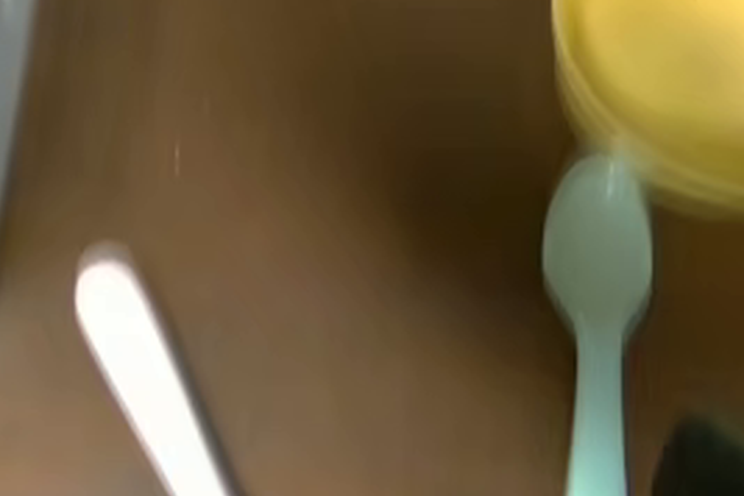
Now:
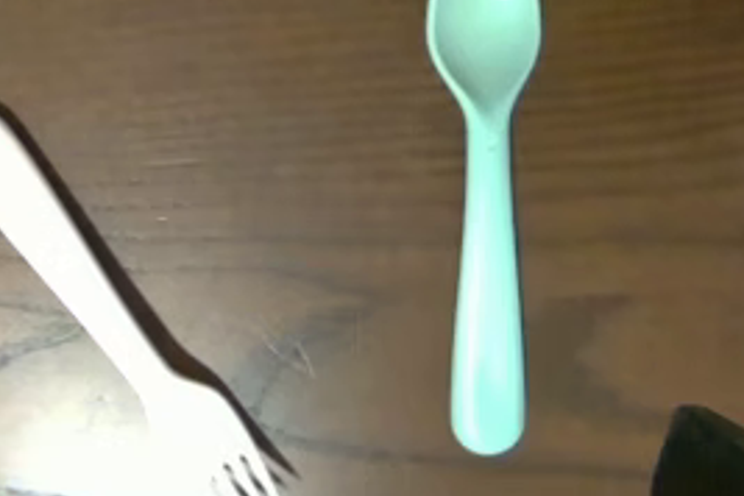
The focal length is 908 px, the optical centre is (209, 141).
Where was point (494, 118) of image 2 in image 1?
[605, 336]
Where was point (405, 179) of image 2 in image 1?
[513, 395]
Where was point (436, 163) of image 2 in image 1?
[544, 380]
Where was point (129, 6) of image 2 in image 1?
[267, 196]
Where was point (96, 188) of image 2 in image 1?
[208, 357]
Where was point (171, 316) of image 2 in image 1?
out of view
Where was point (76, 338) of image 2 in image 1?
out of view
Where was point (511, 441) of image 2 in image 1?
out of view
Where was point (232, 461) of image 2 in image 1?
out of view
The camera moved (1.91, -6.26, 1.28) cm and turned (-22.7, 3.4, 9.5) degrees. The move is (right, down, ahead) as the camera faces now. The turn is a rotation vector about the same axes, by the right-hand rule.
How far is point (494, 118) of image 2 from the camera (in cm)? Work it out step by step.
In image 1: (605, 336)
Lens distortion: small
Corrected for the turn = (605, 336) rotated by (22.7, -3.4, -9.5) degrees = (541, -91)
Disparity in y = -91 - 118 = -209 px
Pixels from centre = -91 - 141 = -232 px
Depth = (focal length · move down - pixels from centre · move ahead) / disparity = (908 · (-6.26) - (-232) · 1.28) / (-209) = (-5684.08 - (-296.96)) / (-209) = -5387.12 / (-209) = 25.8 cm
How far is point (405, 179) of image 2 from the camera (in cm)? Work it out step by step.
In image 1: (513, 395)
Lens distortion: small
Corrected for the turn = (513, 395) rotated by (22.7, -3.4, -9.5) degrees = (455, -19)
Disparity in y = -19 - 179 = -198 px
Pixels from centre = -19 - 141 = -160 px
Depth = (focal length · move down - pixels from centre · move ahead) / disparity = (908 · (-6.26) - (-160) · 1.28) / (-198) = (-5684.08 - (-204.8)) / (-198) = -5479.28 / (-198) = 27.7 cm
